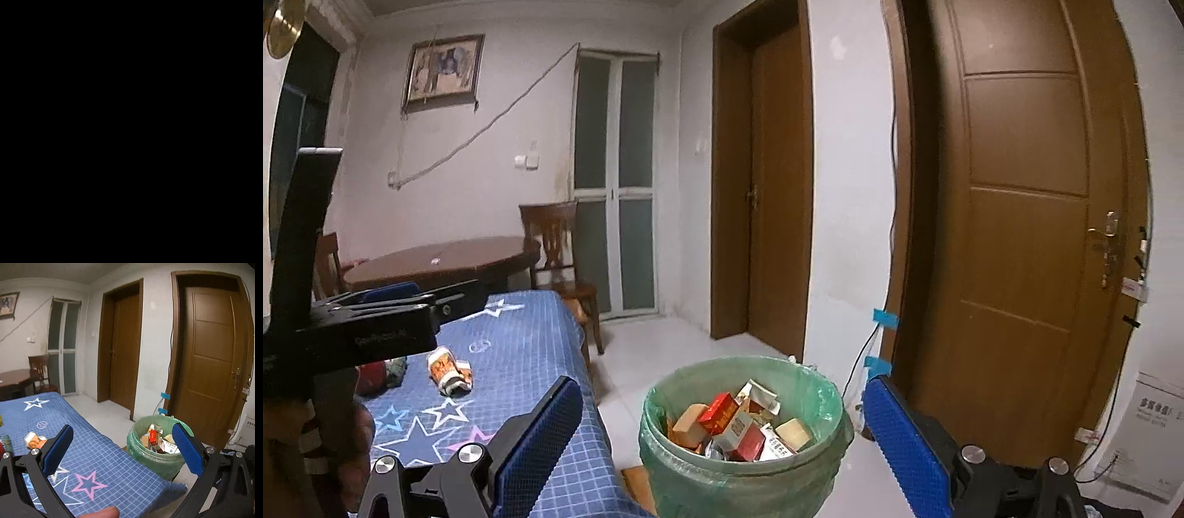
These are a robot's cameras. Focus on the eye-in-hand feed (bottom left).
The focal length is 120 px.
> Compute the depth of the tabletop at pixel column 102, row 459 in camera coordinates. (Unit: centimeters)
The depth of the tabletop at pixel column 102, row 459 is 23.6 centimeters.
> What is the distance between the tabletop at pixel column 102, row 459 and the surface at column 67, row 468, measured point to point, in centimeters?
Measured in 3D, the distance from the tabletop at pixel column 102, row 459 to the surface at column 67, row 468 is 8.3 centimeters.
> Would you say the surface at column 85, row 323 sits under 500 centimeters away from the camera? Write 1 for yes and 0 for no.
1
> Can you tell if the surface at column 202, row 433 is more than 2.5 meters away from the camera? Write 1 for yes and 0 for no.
0
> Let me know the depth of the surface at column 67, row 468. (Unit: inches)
The surface at column 67, row 468 is at a depth of 7.4 inches.
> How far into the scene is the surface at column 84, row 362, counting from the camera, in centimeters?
The camera is separated from the surface at column 84, row 362 by 260.7 centimeters.
